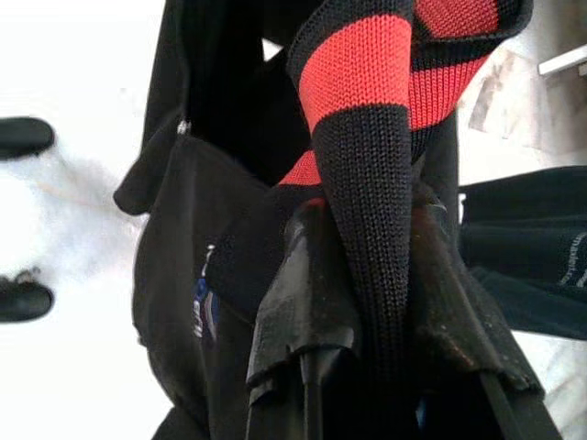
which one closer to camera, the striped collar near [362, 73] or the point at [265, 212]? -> The striped collar near [362, 73]
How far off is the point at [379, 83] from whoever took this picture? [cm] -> ~7 cm
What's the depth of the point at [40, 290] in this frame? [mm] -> ~612 mm
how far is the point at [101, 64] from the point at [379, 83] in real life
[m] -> ~0.76 m
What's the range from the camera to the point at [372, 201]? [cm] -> ~6 cm
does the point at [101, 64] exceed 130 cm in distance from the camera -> No
